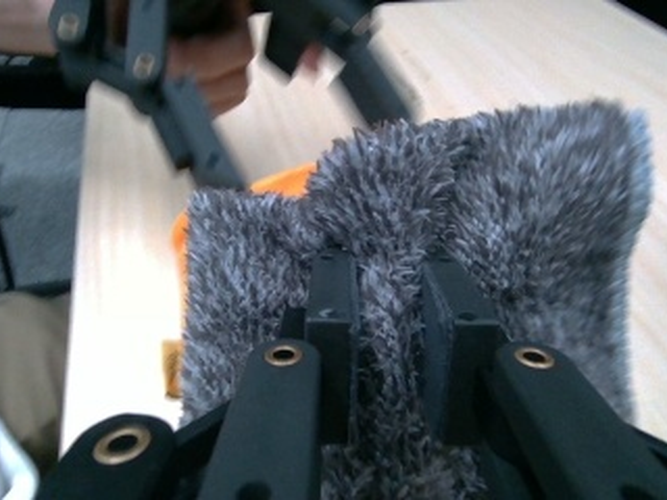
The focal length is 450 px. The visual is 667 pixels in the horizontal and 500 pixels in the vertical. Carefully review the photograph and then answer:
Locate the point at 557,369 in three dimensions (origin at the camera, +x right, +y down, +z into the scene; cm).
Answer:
(3.3, 1.8, 6.6)

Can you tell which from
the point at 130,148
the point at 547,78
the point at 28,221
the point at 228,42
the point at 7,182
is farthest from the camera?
the point at 7,182

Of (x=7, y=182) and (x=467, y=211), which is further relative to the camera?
(x=7, y=182)

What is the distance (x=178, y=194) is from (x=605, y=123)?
10.08 inches

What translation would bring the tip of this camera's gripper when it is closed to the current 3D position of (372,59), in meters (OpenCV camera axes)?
(0.004, -0.075, 0.046)

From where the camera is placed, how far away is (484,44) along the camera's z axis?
46.1 centimetres

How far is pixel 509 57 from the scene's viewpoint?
0.447 m

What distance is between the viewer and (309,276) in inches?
3.59

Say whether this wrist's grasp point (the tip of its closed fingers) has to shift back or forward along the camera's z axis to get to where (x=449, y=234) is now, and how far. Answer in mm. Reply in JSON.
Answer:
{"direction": "back", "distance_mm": 20}

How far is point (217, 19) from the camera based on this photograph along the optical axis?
0.194m

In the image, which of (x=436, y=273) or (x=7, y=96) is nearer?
(x=436, y=273)

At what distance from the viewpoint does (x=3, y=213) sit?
1.230 meters

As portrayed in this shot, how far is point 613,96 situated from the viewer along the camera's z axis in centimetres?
40.4

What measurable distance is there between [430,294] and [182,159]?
0.089 meters

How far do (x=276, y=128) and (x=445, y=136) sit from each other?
0.277 m

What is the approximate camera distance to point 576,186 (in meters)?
0.087

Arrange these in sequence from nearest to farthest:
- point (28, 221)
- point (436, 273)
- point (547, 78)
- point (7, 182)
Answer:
point (436, 273), point (547, 78), point (28, 221), point (7, 182)

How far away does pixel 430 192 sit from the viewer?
0.290 ft

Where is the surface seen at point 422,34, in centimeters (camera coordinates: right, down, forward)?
(9.3, -22.6, 47.2)

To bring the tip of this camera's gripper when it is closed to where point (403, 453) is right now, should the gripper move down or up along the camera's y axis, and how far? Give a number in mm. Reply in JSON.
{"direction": "down", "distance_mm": 30}

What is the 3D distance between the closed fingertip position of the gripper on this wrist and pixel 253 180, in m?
0.212

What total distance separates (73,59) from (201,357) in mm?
100

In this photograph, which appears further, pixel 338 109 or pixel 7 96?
pixel 7 96

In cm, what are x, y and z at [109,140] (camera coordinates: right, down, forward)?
(-16.3, -8.0, 32.9)

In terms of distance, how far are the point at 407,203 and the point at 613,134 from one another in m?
0.043

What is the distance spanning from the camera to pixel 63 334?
0.317 meters

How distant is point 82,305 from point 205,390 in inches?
7.06
